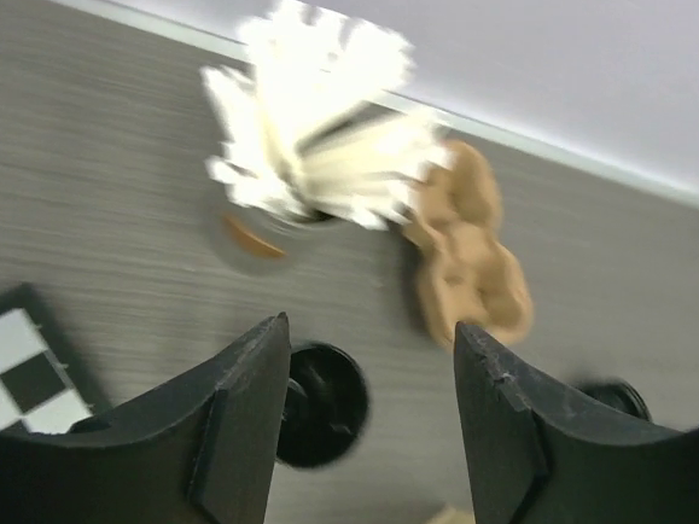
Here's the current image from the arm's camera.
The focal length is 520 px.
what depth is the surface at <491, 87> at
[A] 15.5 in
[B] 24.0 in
[B] 24.0 in
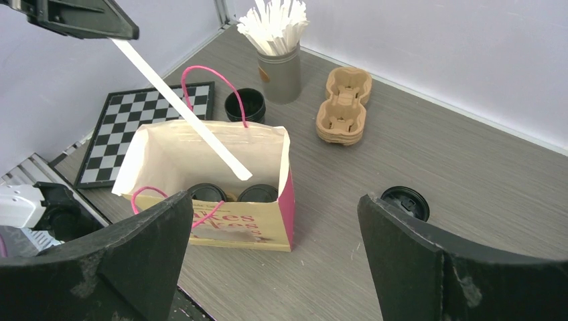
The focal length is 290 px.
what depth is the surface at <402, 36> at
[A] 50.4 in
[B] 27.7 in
[B] 27.7 in
